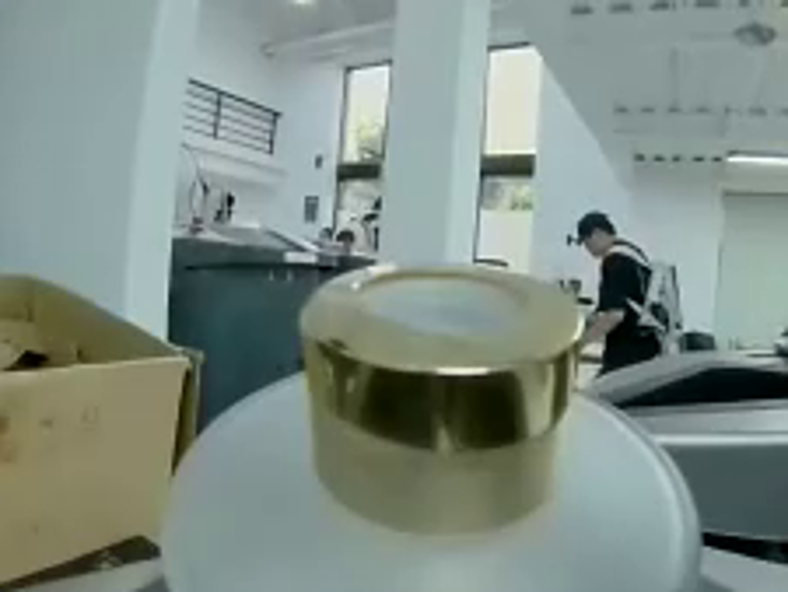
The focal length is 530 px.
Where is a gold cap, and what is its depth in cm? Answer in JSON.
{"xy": [436, 366], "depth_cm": 6.4}
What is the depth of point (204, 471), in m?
0.086
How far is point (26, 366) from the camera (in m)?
0.781
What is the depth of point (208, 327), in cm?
121.7
